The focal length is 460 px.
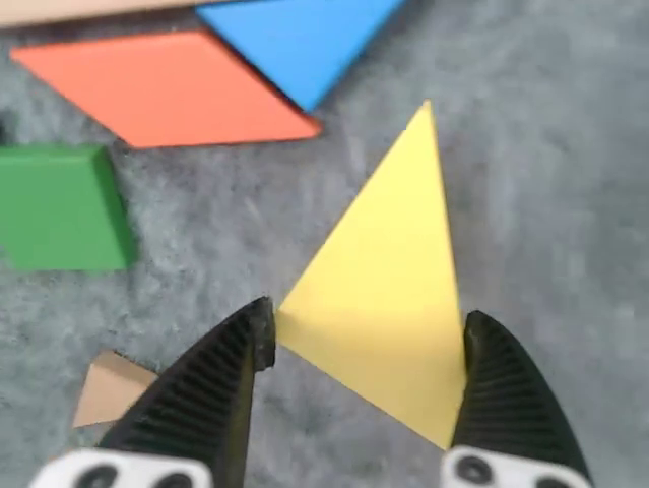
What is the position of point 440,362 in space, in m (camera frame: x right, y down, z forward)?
(0.029, 0.030, 0.114)

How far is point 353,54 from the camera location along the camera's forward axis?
105 mm

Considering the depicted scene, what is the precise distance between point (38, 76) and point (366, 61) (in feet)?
0.280

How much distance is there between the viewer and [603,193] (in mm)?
125

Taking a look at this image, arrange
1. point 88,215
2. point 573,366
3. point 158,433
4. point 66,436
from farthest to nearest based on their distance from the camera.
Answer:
1. point 66,436
2. point 573,366
3. point 88,215
4. point 158,433

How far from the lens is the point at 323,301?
4.66 inches

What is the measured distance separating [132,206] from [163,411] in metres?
0.071

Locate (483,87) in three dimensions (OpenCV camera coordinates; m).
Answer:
(0.040, -0.039, 0.114)

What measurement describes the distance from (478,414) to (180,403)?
5.7 cm

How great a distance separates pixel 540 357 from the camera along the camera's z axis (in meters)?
0.154

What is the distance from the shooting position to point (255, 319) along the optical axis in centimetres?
11.3

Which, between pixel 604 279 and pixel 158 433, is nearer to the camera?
pixel 158 433

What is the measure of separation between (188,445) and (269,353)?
3.6 centimetres

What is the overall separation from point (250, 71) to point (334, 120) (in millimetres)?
24

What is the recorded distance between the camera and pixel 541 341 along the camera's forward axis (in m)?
0.150

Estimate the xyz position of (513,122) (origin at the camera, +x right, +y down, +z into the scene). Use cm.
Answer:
(4.9, -3.1, 11.7)

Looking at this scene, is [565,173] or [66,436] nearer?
[565,173]

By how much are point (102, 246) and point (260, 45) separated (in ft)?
0.240

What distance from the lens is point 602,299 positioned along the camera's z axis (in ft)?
0.463

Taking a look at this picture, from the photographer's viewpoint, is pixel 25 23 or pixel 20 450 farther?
pixel 20 450

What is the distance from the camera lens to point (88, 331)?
160 millimetres

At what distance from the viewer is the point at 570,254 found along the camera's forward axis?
0.135 m

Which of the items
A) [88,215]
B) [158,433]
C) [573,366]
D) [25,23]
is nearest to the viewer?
[158,433]
